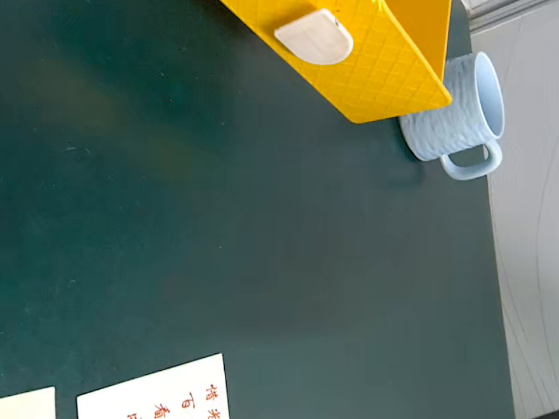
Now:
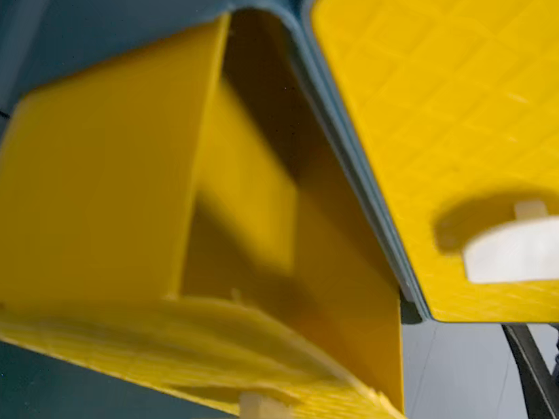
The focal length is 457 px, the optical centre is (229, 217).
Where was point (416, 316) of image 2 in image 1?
out of view
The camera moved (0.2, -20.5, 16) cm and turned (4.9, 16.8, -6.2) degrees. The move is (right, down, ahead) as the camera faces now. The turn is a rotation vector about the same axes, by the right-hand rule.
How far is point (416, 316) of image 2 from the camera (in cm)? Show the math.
Match in image 1: out of view, so can't triangulate
Depth by eye ≈ 20.3 cm
